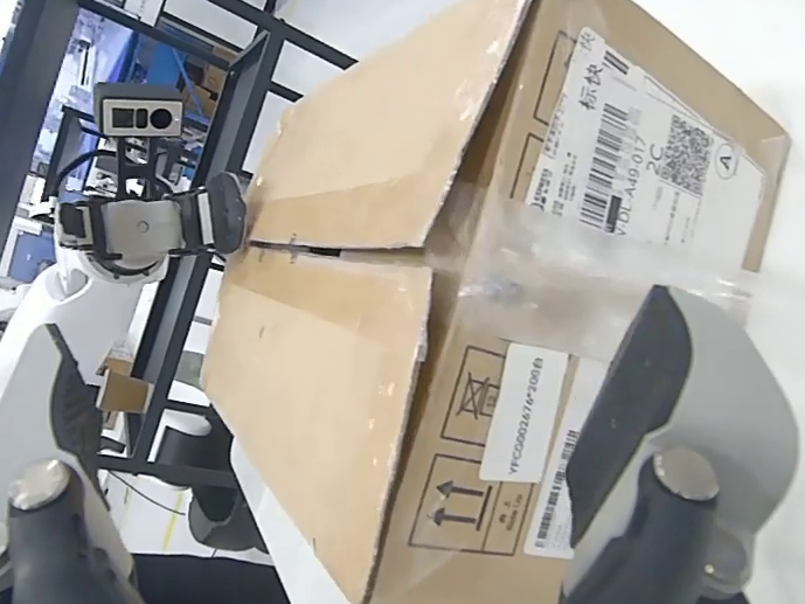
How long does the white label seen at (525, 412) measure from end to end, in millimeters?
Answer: 49 millimeters
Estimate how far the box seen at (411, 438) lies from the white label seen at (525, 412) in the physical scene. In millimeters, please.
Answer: 46 millimeters
